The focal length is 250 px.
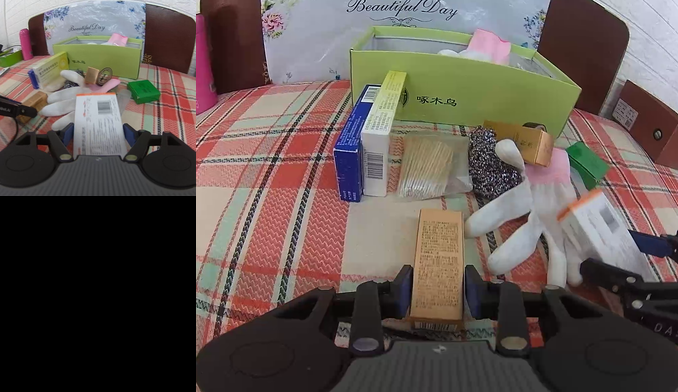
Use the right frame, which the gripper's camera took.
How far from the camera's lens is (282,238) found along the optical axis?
0.166 metres

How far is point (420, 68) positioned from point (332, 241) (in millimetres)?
193

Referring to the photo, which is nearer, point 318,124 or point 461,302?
point 461,302

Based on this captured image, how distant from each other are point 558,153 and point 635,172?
221 millimetres

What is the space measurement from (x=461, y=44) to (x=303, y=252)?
37.2 cm

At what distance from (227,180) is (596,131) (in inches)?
21.88

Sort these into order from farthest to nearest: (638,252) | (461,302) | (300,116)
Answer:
(300,116), (638,252), (461,302)

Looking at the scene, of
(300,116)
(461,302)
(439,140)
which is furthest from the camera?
(300,116)

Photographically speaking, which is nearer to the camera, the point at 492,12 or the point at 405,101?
the point at 405,101

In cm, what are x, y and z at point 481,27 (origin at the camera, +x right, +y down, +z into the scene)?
(7.4, -28.2, 34.7)

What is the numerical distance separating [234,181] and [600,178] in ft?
1.357

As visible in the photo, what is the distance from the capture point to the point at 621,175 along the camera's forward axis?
0.309 m

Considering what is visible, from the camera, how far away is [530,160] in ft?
0.712

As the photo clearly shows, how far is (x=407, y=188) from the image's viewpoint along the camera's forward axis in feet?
0.684

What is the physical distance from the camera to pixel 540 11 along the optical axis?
321mm

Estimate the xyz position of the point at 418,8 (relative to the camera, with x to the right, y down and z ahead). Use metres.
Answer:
(-0.029, -0.299, 0.316)

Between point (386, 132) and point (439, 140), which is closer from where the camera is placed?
point (386, 132)

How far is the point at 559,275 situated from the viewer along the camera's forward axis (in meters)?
0.166

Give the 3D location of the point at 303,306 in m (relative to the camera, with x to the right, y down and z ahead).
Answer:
(-0.050, 0.041, 0.078)

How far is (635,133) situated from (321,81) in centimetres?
64.3

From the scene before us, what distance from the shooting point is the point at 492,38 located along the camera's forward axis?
13.07 inches

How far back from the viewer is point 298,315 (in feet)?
0.241

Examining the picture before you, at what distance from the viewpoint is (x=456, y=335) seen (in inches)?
5.38
